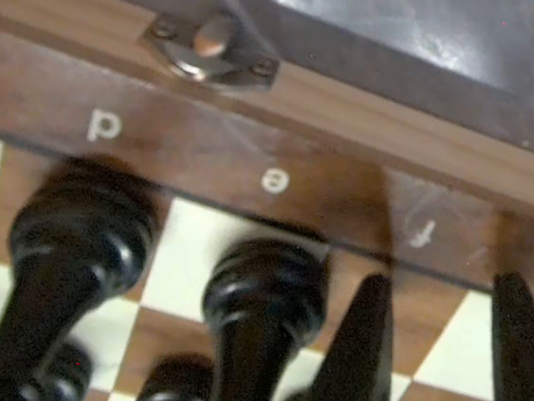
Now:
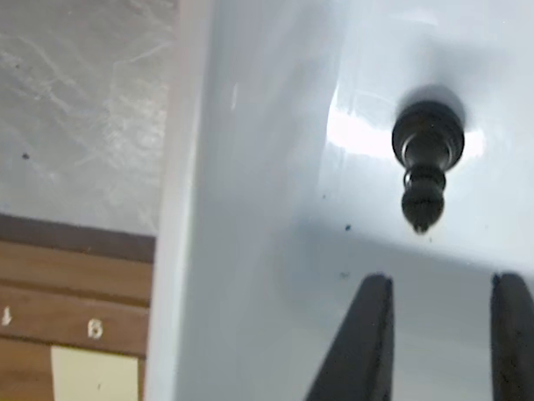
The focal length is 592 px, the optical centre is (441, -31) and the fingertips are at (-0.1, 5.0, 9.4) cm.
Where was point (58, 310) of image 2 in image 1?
[518, 239]
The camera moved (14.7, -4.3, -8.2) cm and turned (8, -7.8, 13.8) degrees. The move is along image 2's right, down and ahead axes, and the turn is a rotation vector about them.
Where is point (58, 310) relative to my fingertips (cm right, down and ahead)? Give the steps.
Match in image 1: (518, 239)
Lens distortion: small
With the camera's turn undone = (518, 239) rotated by (-8, 7.8, -13.8) degrees = (692, 318)
Shift in x = 692 − 58 = 634 px
Pixels from centre = 692 − 441 = 251 px
Depth = (focal length × move right − pixels from centre × move ahead) ÷ shift = (592 × 14.7 − 251 × (-8.2)) ÷ 634 = (8702.4 − (-2058.2)) ÷ 634 = 10760.6 ÷ 634 = 17.0 cm
Right of the camera ≈ -11.0 cm
Down from the camera ≈ 9.2 cm
From the fingertips = (right, down, depth) − fingertips = (-11.0, 9.2, 17.0) − (-0.1, 5.0, 9.4) = (-10.9, 4.2, 7.6) cm
Would the fingertips close on that exact spot? no
